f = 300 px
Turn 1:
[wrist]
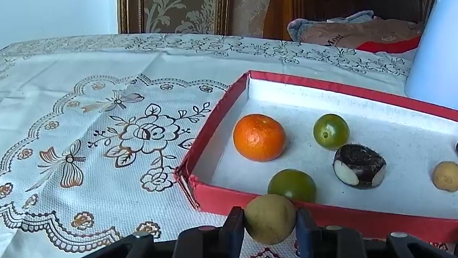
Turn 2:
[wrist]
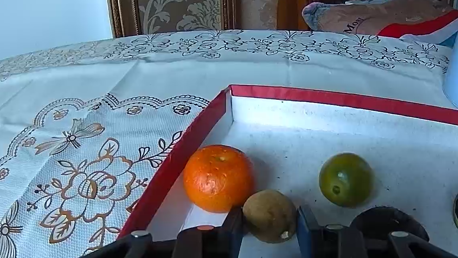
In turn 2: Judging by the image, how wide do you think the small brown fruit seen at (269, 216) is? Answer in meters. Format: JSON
{"answer_m": 0.026}

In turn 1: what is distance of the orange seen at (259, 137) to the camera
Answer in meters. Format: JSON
{"answer_m": 0.236}

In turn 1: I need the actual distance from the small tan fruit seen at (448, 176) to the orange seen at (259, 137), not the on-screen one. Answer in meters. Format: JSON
{"answer_m": 0.168}

